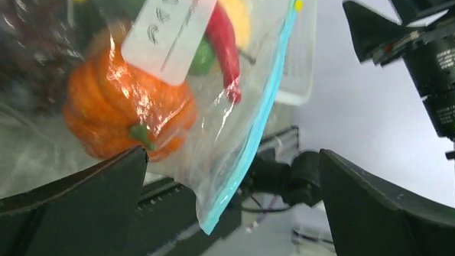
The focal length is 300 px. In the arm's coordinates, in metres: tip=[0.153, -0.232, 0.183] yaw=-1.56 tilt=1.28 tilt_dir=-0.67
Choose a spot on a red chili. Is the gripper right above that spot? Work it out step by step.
Red chili: at (219, 30)
Where the gripper would land: (37, 136)
Gap right in the picture ≈ 0.043 m
Gap up in the picture ≈ 0.074 m
Picture right, in the arm's axes = (cos(yaw), sin(yaw)) = (cos(-1.56), sin(-1.56)) = (0.011, -1.000)
Picture up, in the arm's axes = (-sin(yaw), cos(yaw)) = (1.000, 0.011)
Move = gap right × picture right + gap up × picture up = 0.043 × (0.011, -1.000) + 0.074 × (1.000, 0.011) = (0.074, -0.042) m
Target = tip + move = (0.153, -0.232) + (0.074, -0.042) = (0.227, -0.274) m
Length of the move = √(0.074² + (-0.042)²) = 0.085 m
Lined up (within 0.02 m)? 0.085 ≥ 0.02, so no
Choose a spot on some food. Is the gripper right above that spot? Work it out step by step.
Food: at (119, 108)
Where the gripper would land: (37, 136)
Gap right in the picture ≈ -0.014 m (measured parallel to the ground, though from here the point appears right of the landing spot)
Gap up in the picture ≈ 0.021 m
Picture right, in the arm's axes = (cos(yaw), sin(yaw)) = (cos(-1.56), sin(-1.56)) = (0.011, -1.000)
Picture up, in the arm's axes = (-sin(yaw), cos(yaw)) = (1.000, 0.011)
Move = gap right × picture right + gap up × picture up = -0.014 × (0.011, -1.000) + 0.021 × (1.000, 0.011) = (0.021, 0.014) m
Target = tip + move = (0.153, -0.232) + (0.021, 0.014) = (0.174, -0.218) m
Length of the move = √(0.021² + 0.014²) = 0.025 m
Lined up (within 0.02 m)? 0.025 ≥ 0.02, so no
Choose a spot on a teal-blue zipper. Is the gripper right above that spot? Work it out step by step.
Teal-blue zipper: at (242, 166)
Where the gripper would land: (37, 136)
Gap right in the picture ≈ 0.056 m
Gap up in the picture ≈ -0.019 m
Picture right, in the arm's axes = (cos(yaw), sin(yaw)) = (cos(-1.56), sin(-1.56)) = (0.011, -1.000)
Picture up, in the arm's axes = (-sin(yaw), cos(yaw)) = (1.000, 0.011)
Move = gap right × picture right + gap up × picture up = 0.056 × (0.011, -1.000) + (-0.019) × (1.000, 0.011) = (-0.018, -0.056) m
Target = tip + move = (0.153, -0.232) + (-0.018, -0.056) = (0.135, -0.288) m
Length of the move = √((-0.018)² + (-0.056)²) = 0.059 m
Lined up (within 0.02 m)? 0.059 ≥ 0.02, so no
